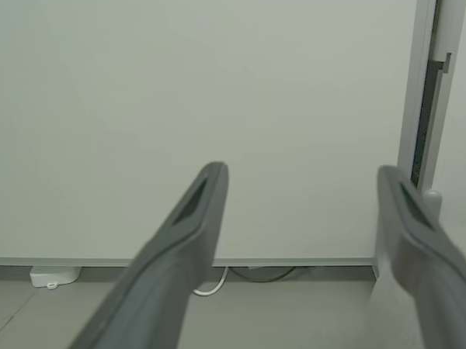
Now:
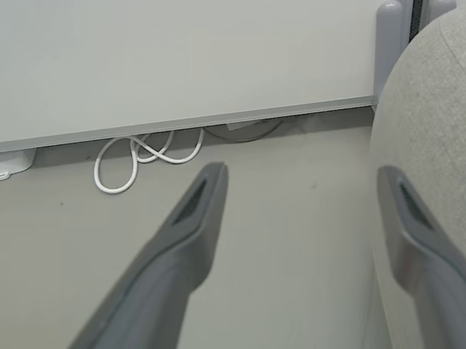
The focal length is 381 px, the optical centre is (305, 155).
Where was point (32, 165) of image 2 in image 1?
[77, 279]
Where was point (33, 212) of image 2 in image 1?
[74, 325]
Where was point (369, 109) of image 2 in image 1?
[370, 268]
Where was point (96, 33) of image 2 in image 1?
[165, 189]
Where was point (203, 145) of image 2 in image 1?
[225, 281]
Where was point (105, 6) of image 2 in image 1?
[177, 172]
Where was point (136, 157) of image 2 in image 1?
hidden
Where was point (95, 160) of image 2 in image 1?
hidden
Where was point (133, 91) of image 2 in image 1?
hidden
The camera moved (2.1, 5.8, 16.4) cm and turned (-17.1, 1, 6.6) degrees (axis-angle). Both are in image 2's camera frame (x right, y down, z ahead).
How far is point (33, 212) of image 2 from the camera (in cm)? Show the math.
In image 1: (74, 325)
Lens distortion: small
With the camera's turn undone = (74, 325) rotated by (17.1, -1, -6.6) degrees = (99, 226)
Disparity in x = 99 - 33 = 66 px
Pixels from centre = 99 - 305 = -206 px
Depth = (focal length * move right - pixels from centre * move ahead) / disparity = (381 * 2.1 - (-206) * 16.4) / 66 = (800.1 - (-3378.4)) / 66 = 4178.5 / 66 = 63.3 cm
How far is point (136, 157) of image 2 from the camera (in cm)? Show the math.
In image 1: hidden, so can't triangulate
Estimated depth ~ 70.9 cm
